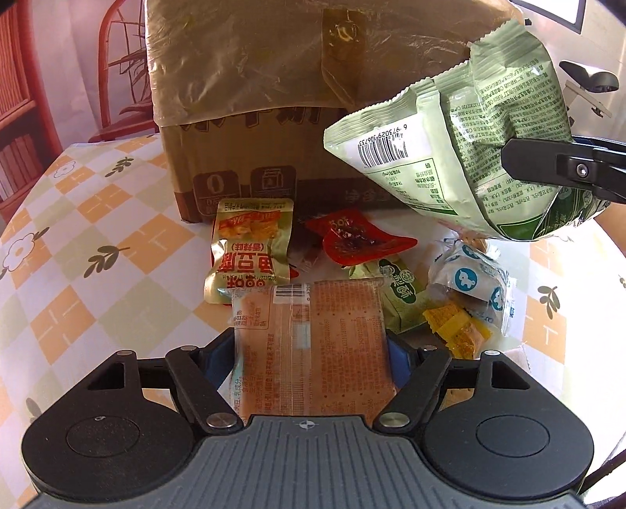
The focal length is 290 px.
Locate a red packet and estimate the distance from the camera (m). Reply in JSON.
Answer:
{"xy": [352, 243], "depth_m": 0.211}

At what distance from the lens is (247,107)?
0.17 meters

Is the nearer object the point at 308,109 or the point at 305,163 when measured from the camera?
the point at 308,109

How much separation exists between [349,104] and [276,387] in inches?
7.01

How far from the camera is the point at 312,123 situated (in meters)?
0.19

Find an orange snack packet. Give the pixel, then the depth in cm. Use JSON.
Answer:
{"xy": [313, 345], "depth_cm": 12.1}

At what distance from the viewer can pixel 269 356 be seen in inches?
4.70

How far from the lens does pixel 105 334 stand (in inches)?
6.58

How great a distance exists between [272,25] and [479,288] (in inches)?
8.25

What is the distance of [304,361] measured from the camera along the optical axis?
11.8 centimetres

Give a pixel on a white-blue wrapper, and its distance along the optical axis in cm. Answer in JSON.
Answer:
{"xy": [473, 282], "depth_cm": 17.0}

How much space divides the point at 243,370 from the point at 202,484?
0.08 meters

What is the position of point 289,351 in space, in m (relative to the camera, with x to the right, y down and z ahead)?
(-0.007, 0.037, 0.120)

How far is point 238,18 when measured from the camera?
122 mm

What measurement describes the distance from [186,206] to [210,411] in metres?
0.19

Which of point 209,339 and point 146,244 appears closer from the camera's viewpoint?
point 209,339

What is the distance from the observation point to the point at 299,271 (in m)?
0.21

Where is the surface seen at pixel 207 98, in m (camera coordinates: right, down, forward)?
(-0.064, -0.106, 0.157)

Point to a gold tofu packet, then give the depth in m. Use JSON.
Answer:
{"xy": [250, 250], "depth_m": 0.191}

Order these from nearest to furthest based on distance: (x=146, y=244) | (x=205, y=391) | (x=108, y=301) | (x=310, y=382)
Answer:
1. (x=205, y=391)
2. (x=310, y=382)
3. (x=108, y=301)
4. (x=146, y=244)

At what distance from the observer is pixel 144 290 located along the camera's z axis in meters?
0.19

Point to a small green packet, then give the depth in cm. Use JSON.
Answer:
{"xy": [398, 289], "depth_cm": 19.2}

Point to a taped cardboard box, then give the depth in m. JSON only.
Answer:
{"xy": [273, 98], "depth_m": 0.167}
